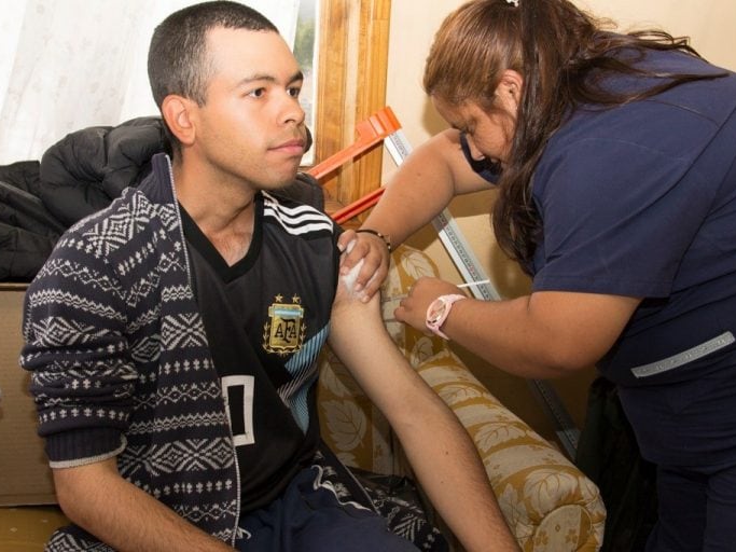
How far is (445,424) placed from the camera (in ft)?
4.69

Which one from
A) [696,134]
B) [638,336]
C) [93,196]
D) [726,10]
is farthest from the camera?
[726,10]

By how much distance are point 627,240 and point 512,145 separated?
0.28 meters

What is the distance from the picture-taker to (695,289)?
4.31ft

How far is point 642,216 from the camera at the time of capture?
3.81ft

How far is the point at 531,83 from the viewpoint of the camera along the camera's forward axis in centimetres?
128

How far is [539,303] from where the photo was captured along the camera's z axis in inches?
49.1

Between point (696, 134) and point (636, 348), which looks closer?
point (696, 134)

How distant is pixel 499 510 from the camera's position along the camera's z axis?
4.42ft

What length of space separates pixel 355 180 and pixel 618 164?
1165 millimetres

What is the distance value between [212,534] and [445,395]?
0.72 metres

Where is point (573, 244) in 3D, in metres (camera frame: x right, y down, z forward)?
(0.30, -0.05, 1.19)

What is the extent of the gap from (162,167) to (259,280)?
25 centimetres

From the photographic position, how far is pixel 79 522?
119 centimetres

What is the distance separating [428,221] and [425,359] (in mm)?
364

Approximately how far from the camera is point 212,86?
1.35 meters

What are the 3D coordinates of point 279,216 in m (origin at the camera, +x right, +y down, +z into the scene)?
(-0.16, -0.11, 1.49)

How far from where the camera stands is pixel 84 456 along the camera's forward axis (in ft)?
3.83

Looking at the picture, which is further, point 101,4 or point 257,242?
point 101,4

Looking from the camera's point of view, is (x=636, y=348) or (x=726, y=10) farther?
(x=726, y=10)

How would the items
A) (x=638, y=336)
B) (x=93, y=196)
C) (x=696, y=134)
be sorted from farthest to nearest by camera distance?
(x=93, y=196) → (x=638, y=336) → (x=696, y=134)

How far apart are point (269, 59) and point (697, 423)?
0.96m

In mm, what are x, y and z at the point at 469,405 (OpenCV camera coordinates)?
(219, 281, 1781)
